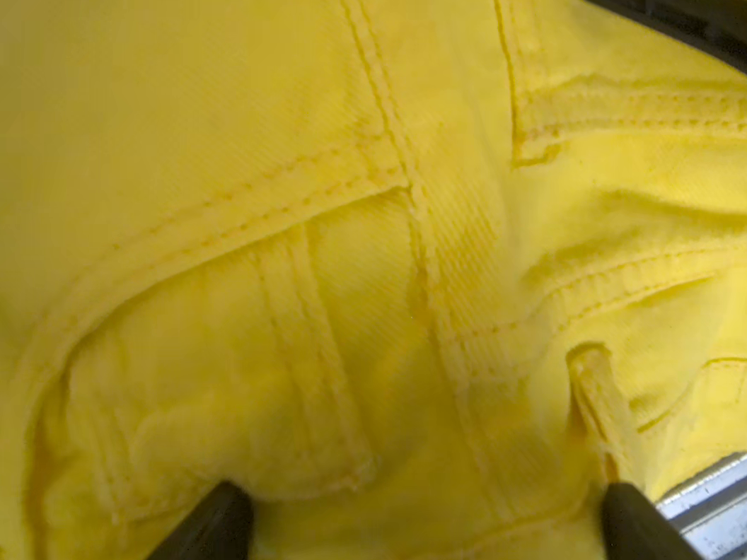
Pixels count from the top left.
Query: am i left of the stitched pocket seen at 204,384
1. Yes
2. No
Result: 2. No
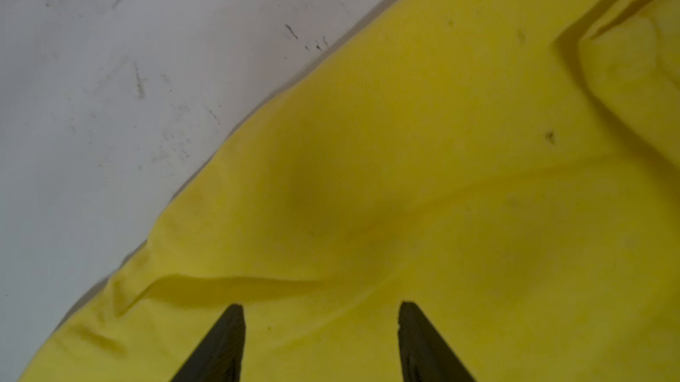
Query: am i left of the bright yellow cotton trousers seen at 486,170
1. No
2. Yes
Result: 2. Yes
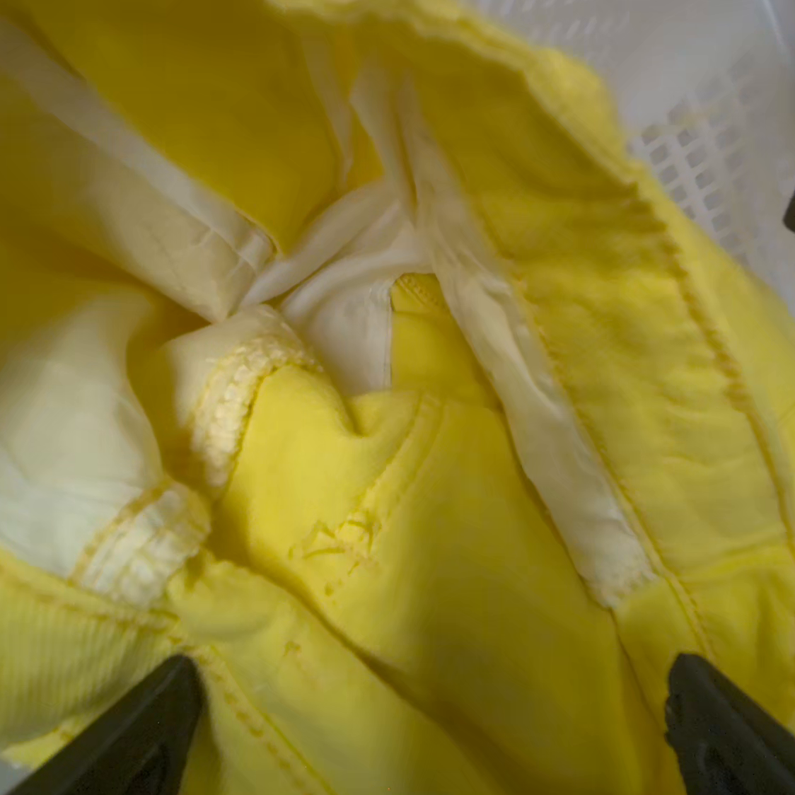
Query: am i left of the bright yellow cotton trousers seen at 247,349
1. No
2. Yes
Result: 1. No
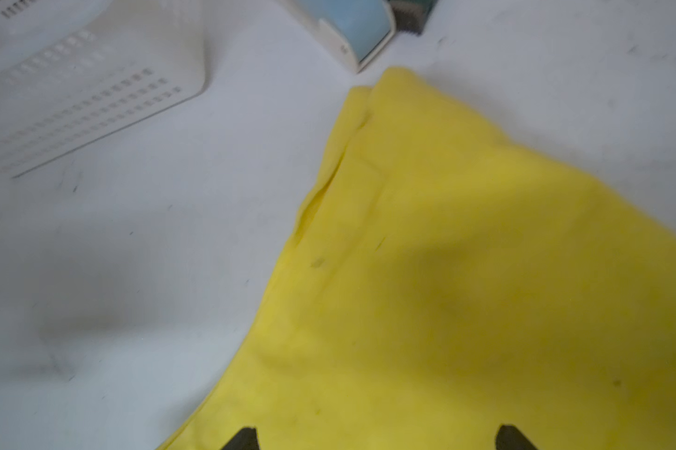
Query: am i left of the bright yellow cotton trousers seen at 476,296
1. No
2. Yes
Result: 2. Yes
